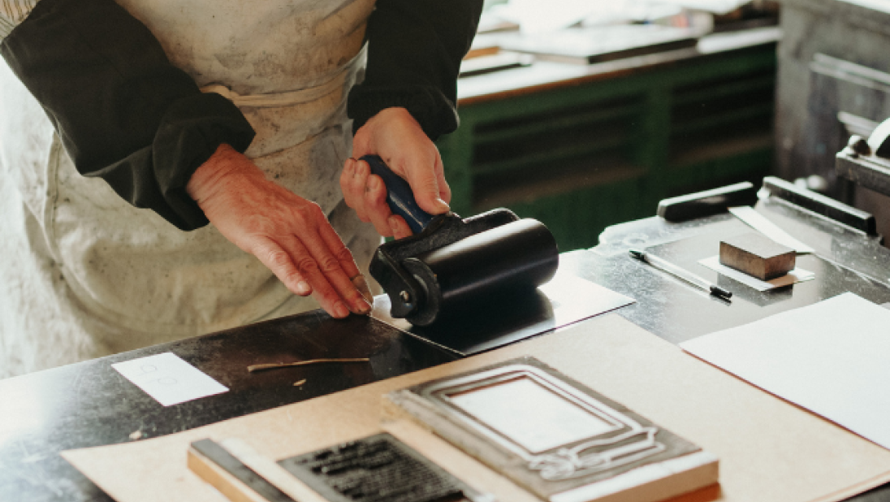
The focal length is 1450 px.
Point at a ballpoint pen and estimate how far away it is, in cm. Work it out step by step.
Position in the image: (680, 273)
Endpoints: (629, 249), (730, 296)
Apparent size = sqrt((730 - 629)^2 + (296 - 249)^2) = 111 px
Real size: about 11.9 cm
Depth = focal length * real size / apparent size = 1450 * 11.9 / 111 = 155.5 cm
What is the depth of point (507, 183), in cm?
284.2
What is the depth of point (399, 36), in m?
1.698
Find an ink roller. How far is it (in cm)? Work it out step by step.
Position in the image: (455, 257)
Endpoints: (376, 252), (557, 264)
Apparent size = sqrt((557 - 376)^2 + (264 - 252)^2) = 181 px
Real size: about 18.2 cm
Depth = focal length * real size / apparent size = 1450 * 18.2 / 181 = 145.8 cm
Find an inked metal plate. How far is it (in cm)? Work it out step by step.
Position in the image: (512, 315)
Endpoints: (376, 317), (630, 297)
Apparent size = sqrt((630 - 376)^2 + (317 - 297)^2) = 255 px
Real size: about 25.8 cm
Depth = focal length * real size / apparent size = 1450 * 25.8 / 255 = 146.7 cm
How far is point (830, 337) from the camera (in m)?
1.406
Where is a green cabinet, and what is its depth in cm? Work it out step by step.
Position in the image: (614, 141)
Endpoints: (448, 179), (771, 104)
Apparent size = sqrt((771 - 448)^2 + (179 - 104)^2) = 332 px
Real size: about 67.5 cm
Depth = focal length * real size / apparent size = 1450 * 67.5 / 332 = 294.8 cm
